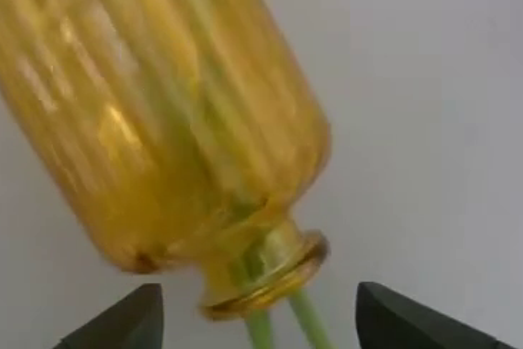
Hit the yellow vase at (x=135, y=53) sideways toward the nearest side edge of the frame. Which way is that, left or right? left
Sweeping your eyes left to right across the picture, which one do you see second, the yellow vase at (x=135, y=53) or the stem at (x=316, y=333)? the stem
